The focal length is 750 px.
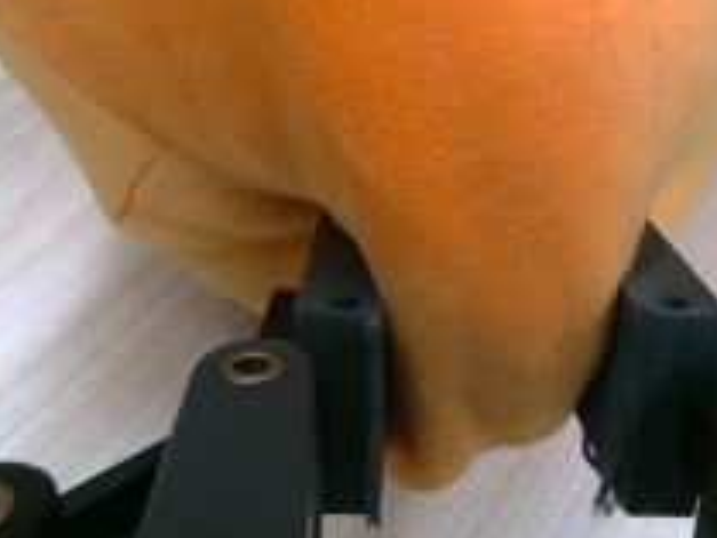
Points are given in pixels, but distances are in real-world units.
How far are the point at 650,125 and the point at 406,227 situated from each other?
27 mm

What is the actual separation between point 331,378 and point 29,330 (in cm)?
9.1

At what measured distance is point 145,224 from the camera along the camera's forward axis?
0.112 metres

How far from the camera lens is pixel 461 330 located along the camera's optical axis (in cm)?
8.0

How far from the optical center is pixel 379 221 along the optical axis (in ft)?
0.250

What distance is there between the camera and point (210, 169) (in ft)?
0.314

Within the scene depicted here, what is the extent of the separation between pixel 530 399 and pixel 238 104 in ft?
0.151

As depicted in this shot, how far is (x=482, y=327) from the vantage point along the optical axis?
79 mm

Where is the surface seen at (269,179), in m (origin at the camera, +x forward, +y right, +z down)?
(0.089, -0.010, -0.011)

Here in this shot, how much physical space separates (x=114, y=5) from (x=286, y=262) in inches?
1.79

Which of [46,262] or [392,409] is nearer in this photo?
[392,409]

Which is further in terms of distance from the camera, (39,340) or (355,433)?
(39,340)

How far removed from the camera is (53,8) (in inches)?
3.22

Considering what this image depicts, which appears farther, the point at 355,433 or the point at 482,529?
the point at 482,529

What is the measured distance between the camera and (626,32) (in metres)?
0.073

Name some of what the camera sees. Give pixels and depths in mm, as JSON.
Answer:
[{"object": "orange fleece hat", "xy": [372, 63], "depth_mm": 70}]

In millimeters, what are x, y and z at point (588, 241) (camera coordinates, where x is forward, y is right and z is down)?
(75, 24, -3)

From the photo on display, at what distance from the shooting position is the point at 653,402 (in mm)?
77
